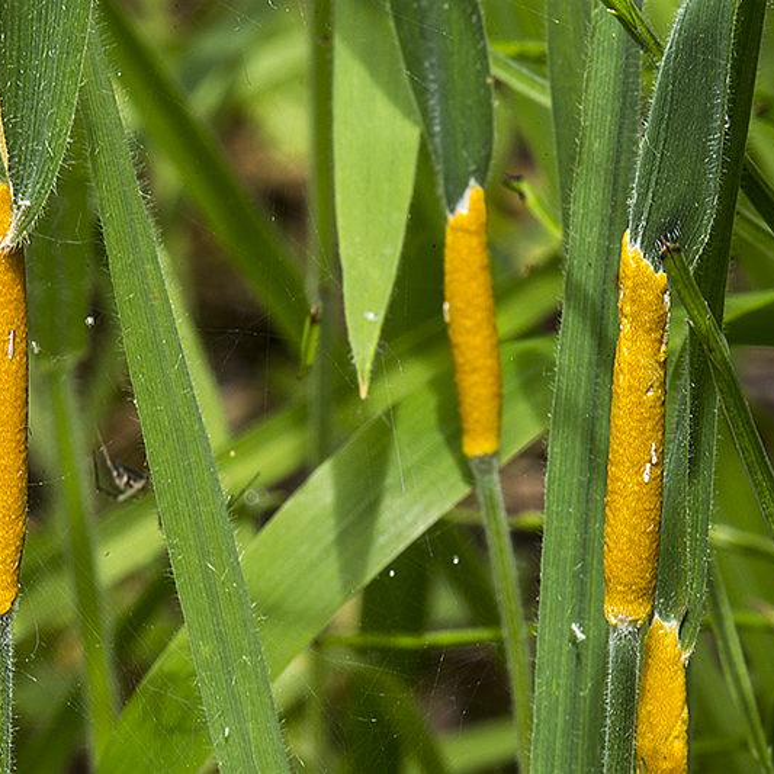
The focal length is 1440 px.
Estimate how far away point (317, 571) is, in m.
0.14
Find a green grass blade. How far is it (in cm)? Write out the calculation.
Position in the image: (182, 462)
Edges: (89, 61), (251, 770)
Apparent size = √((251 − 89)² + (770 − 61)²) = 727 px
Actual size ≈ 5.3 cm
Distance = focal length × actual size ÷ apparent size = 1440 × 5.3 ÷ 727 = 10.5 cm
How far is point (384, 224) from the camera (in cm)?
14.0
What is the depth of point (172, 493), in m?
0.10
